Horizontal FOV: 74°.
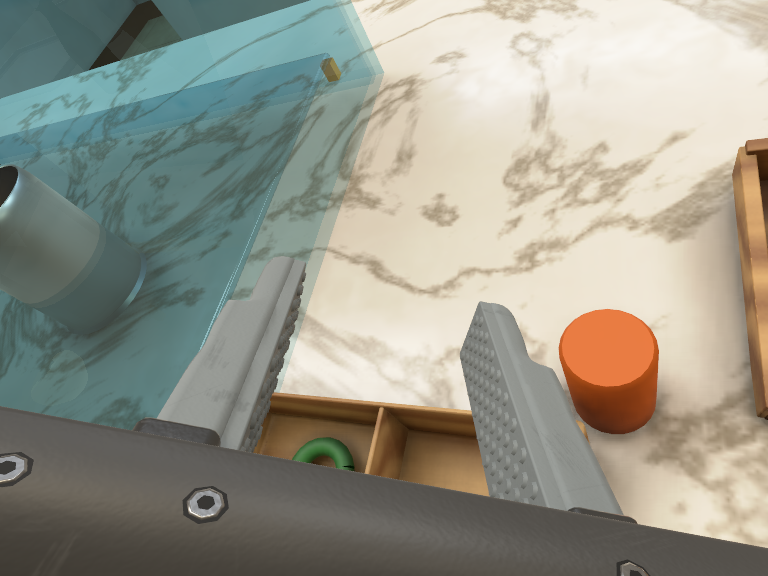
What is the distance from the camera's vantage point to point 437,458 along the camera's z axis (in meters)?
0.311

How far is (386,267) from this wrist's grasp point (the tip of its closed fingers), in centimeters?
26.0

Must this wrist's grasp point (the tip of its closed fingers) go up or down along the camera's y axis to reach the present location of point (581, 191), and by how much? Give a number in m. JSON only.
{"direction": "up", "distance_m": 0.077}

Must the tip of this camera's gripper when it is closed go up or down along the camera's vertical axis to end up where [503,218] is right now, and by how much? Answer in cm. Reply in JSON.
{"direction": "up", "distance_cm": 5.9}

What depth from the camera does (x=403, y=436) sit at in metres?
0.320

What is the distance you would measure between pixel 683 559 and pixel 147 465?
0.066 meters

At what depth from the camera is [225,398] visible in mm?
88

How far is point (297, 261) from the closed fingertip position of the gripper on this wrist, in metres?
0.030

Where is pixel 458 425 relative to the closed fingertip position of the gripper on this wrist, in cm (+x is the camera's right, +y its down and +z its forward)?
(4.2, 7.3, 14.2)

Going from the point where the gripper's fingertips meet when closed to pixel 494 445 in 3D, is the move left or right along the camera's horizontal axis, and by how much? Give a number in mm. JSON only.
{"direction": "right", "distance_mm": 24}

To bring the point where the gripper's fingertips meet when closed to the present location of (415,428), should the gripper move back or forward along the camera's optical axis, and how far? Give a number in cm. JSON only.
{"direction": "forward", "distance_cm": 17.0}

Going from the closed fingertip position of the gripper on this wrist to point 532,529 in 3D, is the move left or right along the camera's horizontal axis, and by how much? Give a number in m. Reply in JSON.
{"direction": "right", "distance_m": 0.018}

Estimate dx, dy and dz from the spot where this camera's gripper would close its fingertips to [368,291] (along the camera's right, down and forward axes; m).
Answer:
(-0.013, -0.004, 0.253)

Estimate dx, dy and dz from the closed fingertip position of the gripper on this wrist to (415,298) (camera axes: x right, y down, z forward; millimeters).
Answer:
(23, 1, 231)

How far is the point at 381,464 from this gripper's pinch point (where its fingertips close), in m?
0.168

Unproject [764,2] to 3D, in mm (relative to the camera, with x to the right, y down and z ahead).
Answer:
(298, -223, 402)

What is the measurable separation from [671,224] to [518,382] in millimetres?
276

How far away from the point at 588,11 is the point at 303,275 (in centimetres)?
47.4

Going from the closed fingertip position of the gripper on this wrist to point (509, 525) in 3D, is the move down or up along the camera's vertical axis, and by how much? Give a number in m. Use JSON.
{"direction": "down", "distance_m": 0.023}

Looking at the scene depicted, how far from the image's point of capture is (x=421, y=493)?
0.210ft
